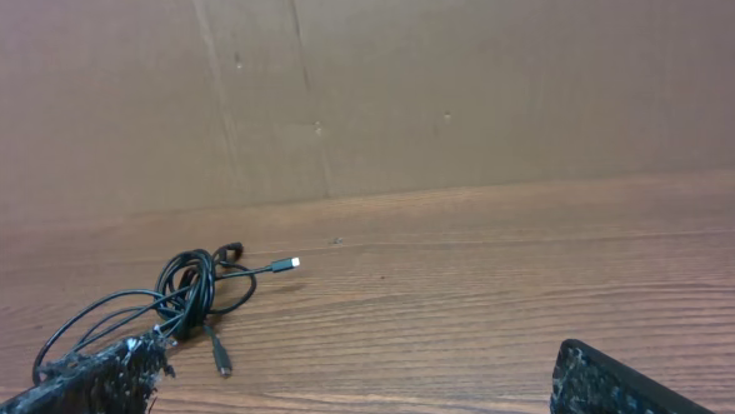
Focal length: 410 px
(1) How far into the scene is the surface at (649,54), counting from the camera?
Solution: 20.6 in from the camera.
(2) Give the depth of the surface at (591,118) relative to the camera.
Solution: Around 22.2 in.
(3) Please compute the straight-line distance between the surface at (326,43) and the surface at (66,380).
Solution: Around 22.2 in, point to point.
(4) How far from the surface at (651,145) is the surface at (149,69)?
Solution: That's roughly 29.2 in.
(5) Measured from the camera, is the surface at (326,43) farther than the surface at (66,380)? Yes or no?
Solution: Yes.
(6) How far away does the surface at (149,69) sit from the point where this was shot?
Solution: It's about 24.1 in away.
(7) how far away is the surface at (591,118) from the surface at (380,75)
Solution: 11.7 in or so.
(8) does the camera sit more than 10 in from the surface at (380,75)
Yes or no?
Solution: Yes.
